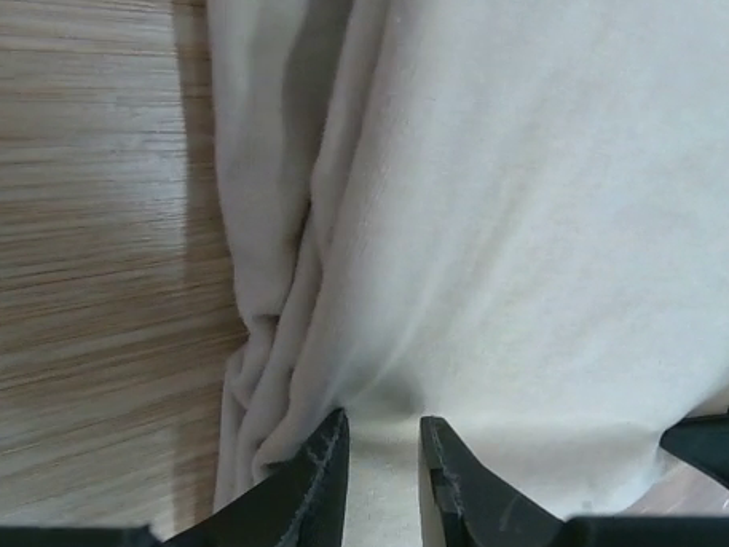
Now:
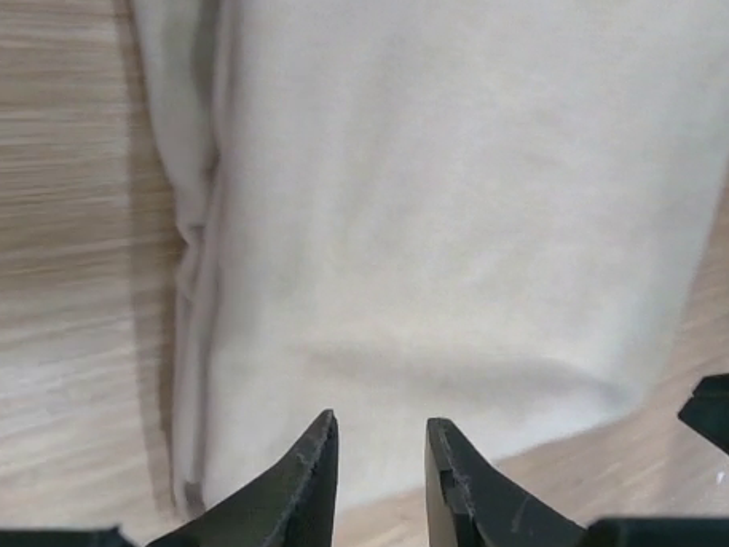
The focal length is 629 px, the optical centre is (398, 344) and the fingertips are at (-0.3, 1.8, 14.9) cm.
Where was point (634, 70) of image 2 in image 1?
out of view
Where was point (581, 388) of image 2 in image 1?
[654, 454]
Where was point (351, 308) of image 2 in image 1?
[446, 402]
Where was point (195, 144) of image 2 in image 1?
[280, 204]
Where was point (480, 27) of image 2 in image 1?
[650, 55]
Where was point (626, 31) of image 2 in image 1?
out of view
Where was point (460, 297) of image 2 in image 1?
[560, 377]
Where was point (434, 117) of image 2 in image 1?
[580, 170]
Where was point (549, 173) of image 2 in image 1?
[679, 230]
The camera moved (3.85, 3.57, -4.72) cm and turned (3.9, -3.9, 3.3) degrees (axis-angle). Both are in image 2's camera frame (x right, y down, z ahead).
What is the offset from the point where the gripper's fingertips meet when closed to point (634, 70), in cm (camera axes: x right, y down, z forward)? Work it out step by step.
In image 1: out of view, so can't triangulate
Depth by eye ≈ 22.9 cm
Right of the camera ≈ 8.7 cm
Down from the camera ≈ -10.1 cm
From the fingertips = (right, down, depth) - fingertips = (8.7, -10.1, 22.9) - (-0.3, 1.8, 14.9) = (9.0, -11.9, 8.0) cm
Is that point where the fingertips would close? no
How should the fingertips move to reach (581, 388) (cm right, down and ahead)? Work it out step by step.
In image 1: (654, 454)
Lens distortion: small
Corrected for the turn = (654, 454) rotated by (-3.9, 3.9, -3.3) degrees = (717, 486)
Shift in x = 717 - 581 = 136 px
Pixels from centre = 717 - 398 = 319 px
Depth = (focal length × move right - pixels from centre × move ahead) / shift = (629 × 3.85 - 319 × (-4.72)) / 136 = (2421.65 - (-1505.68)) / 136 = 3927.33 / 136 = 28.9 cm
Right of the camera = (x - centre x) × depth / focal length = (581 - 398) × 28.9 / 629 = 8.4 cm
Down from the camera = (y - centre y) × depth / focal length = (388 - 344) × 28.9 / 629 = 2.0 cm
From the fingertips = (right, down, depth) - fingertips = (8.4, 2.0, 28.9) - (-0.3, 1.8, 14.9) = (8.7, 0.2, 14.0) cm
Is that point where the fingertips would close? no
